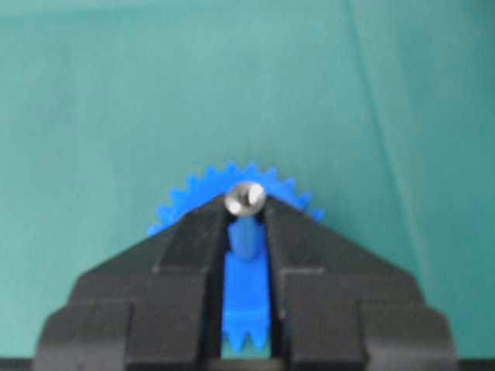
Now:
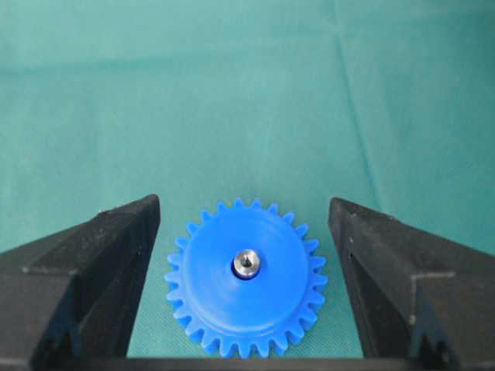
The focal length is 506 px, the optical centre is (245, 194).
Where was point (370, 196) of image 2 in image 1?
[382, 163]
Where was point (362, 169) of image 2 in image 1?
[372, 133]
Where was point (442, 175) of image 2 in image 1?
[463, 141]
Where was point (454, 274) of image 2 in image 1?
on the gripper
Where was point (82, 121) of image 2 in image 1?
[59, 78]
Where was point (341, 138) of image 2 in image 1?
[349, 99]
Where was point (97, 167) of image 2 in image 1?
[74, 128]
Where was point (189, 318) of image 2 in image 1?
hidden
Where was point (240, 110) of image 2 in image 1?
[236, 66]
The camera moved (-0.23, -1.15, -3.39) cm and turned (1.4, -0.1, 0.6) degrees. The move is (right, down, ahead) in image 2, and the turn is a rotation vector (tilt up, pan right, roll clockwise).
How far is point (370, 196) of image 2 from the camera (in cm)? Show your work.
Same point in image 1: (382, 163)
Lens distortion: small
Corrected for the turn = (382, 163) rotated by (-1.4, 0.1, -0.6) degrees = (383, 174)
Parallax in y = 174 - 196 = -22 px
Pixels from centre = 174 - 194 = -20 px
Depth = (focal length * move down - pixels from centre * move ahead) / parallax = (506 * (-1.15) - (-20) * (-3.39)) / (-22) = (-581.9 - 67.8) / (-22) = -649.7 / (-22) = 29.5 cm
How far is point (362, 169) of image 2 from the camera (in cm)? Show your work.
Same point in image 1: (372, 133)
Lens distortion: small
Corrected for the turn = (372, 133) rotated by (-1.4, 0.1, -0.6) degrees = (372, 144)
Parallax in y = 144 - 169 = -25 px
Pixels from centre = 144 - 194 = -50 px
Depth = (focal length * move down - pixels from centre * move ahead) / parallax = (506 * (-1.15) - (-50) * (-3.39)) / (-25) = (-581.9 - 169.5) / (-25) = -751.4 / (-25) = 30.1 cm
